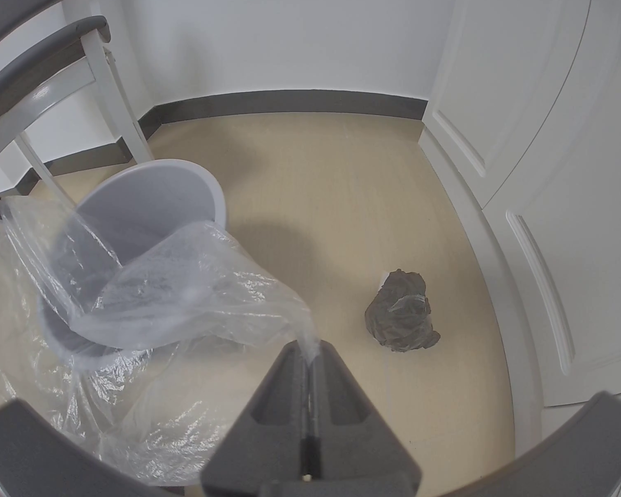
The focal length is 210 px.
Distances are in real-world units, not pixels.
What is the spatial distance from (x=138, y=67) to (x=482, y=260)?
4.225 ft

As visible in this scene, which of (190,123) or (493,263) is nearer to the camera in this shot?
(493,263)

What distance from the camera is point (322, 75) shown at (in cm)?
62.7

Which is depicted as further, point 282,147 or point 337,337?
point 282,147

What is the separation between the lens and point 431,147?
0.573 metres

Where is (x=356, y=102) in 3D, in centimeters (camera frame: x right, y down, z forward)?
(18.5, -56.8, 71.4)

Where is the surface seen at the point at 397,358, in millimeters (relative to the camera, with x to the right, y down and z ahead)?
(145, 185, 321)

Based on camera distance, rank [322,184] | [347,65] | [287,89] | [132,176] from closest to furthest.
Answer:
[132,176]
[322,184]
[347,65]
[287,89]

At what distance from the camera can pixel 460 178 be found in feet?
1.484

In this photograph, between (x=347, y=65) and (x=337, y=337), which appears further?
(x=347, y=65)

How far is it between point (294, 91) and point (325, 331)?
0.807 m

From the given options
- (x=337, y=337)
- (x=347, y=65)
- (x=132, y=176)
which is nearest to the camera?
(x=132, y=176)

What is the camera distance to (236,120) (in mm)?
725

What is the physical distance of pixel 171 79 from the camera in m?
0.579

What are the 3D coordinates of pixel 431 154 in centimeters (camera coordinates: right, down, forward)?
(38.7, -29.1, 58.1)

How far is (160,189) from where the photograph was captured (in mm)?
227

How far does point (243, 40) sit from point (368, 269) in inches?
32.24

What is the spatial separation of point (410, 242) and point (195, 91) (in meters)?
0.929

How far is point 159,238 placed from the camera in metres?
0.256

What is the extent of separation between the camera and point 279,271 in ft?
1.316

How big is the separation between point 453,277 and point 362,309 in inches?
8.48

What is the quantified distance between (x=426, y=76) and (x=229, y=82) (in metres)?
0.756

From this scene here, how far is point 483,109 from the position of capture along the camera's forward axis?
318 mm
